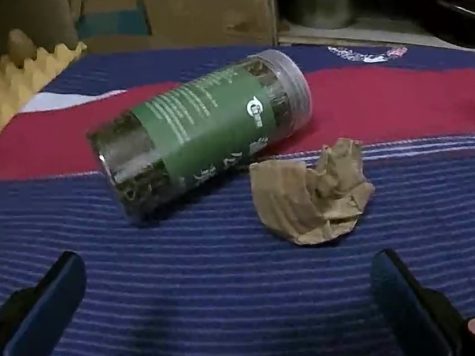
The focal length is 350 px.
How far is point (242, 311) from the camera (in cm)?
14.8
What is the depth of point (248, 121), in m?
0.192
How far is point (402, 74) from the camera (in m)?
0.263
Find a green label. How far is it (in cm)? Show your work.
Location: (208, 125)
Edges: (190, 82), (232, 165)
Size in pixels = sqrt((232 - 190)**2 + (165 - 82)**2) = 93 px
Physical size ~ 5.2 cm
Depth = focal length * physical size / size in pixels = 350 * 5.2 / 93 = 19.6 cm
